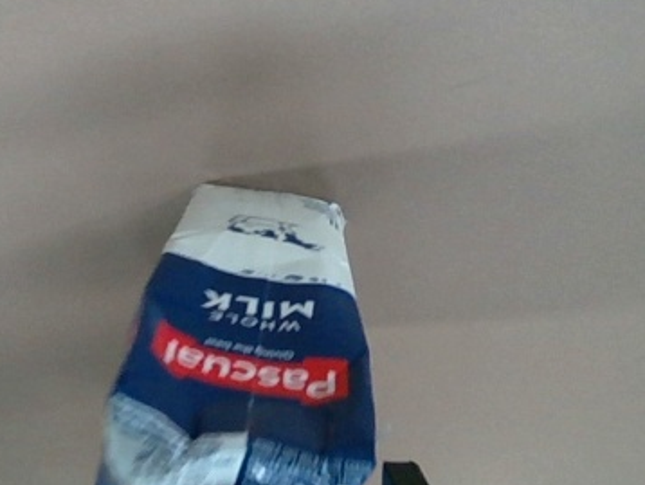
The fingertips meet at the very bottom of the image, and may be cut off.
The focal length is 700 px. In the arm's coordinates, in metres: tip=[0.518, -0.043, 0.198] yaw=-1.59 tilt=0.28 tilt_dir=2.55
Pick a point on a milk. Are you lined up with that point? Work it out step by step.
Milk: at (254, 345)
Where the gripper would land: (177, 473)
Gap right in the image ≈ 0.014 m
Gap up in the image ≈ 0.010 m
Image right, in the arm's axes = (cos(yaw), sin(yaw)) = (cos(-1.59), sin(-1.59)) = (-0.019, -1.000)
Image up, in the arm's axes = (-sin(yaw), cos(yaw)) = (1.000, -0.019)
Move = gap right × image right + gap up × image up = 0.014 × (-0.019, -1.000) + 0.010 × (1.000, -0.019) = (0.010, -0.014) m
New position = tip + move = (0.518, -0.043) + (0.010, -0.014) = (0.528, -0.057) m
Distance to move = √(0.010² + (-0.014)²) = 0.017 m
Lined up (within 0.02 m)? 0.017 < 0.02, so yes
